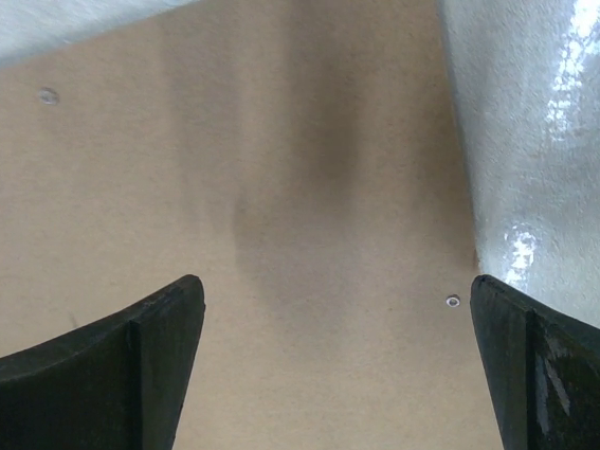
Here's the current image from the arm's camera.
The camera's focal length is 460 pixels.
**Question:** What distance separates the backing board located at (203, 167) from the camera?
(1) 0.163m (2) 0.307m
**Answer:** 1

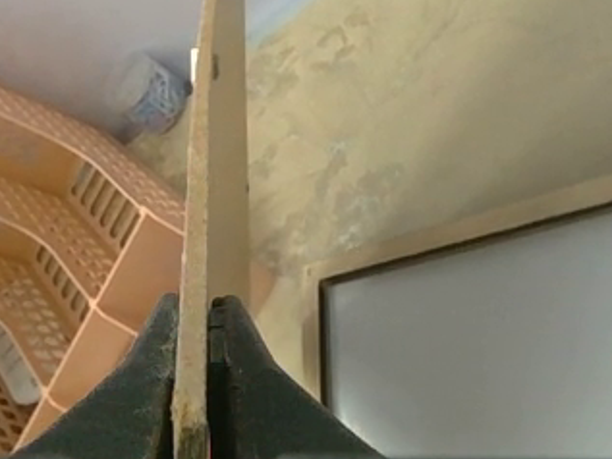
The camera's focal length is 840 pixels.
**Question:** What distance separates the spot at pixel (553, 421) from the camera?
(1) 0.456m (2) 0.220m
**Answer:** 1

